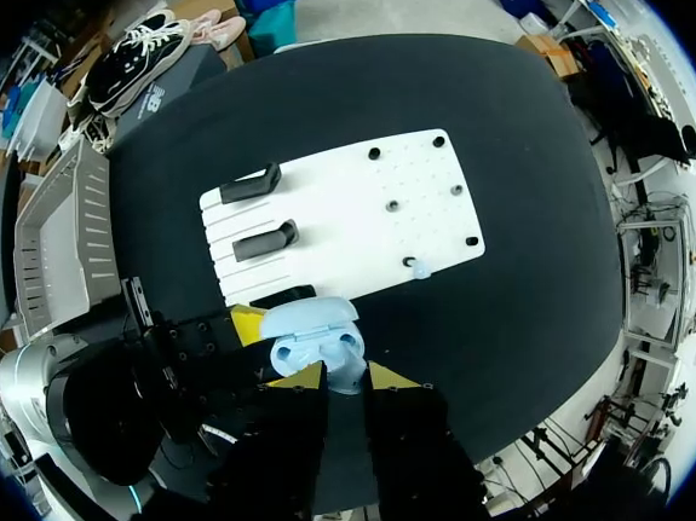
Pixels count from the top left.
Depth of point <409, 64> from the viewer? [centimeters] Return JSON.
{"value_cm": 26.9}
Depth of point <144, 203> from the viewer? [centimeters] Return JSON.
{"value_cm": 25.2}
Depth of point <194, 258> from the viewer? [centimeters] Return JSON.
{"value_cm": 25.7}
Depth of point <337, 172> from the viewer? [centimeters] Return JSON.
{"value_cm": 25.8}
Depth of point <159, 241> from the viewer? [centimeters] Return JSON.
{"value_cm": 25.4}
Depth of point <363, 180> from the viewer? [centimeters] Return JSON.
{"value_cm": 26.0}
